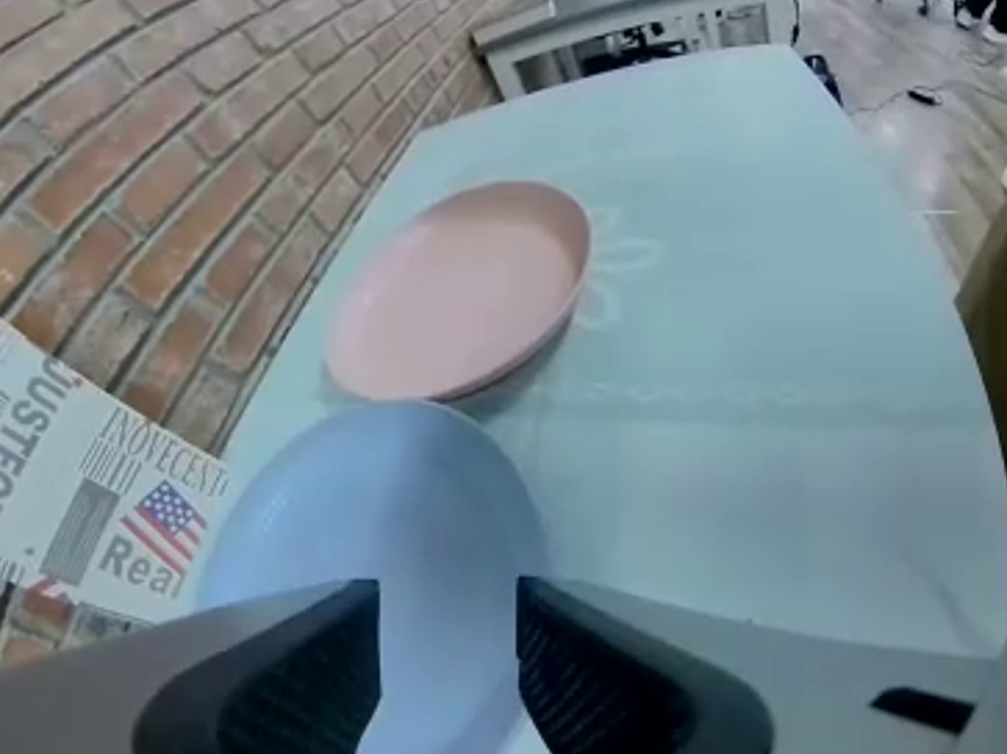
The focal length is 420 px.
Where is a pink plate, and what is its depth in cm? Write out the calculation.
Location: (464, 295)
Endpoints: (347, 391), (576, 201)
Size in the image = √((576 - 347)² + (391 - 201)²) = 298 px
True size ≈ 27.7 cm
Depth = focal length × true size / size in the image = 420 × 27.7 / 298 = 39.0 cm
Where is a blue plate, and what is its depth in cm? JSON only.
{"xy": [398, 511], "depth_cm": 29.5}
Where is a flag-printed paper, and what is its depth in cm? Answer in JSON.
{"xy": [65, 483], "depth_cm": 29.2}
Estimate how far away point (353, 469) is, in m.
0.32
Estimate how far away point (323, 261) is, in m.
0.63
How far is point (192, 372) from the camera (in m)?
0.45
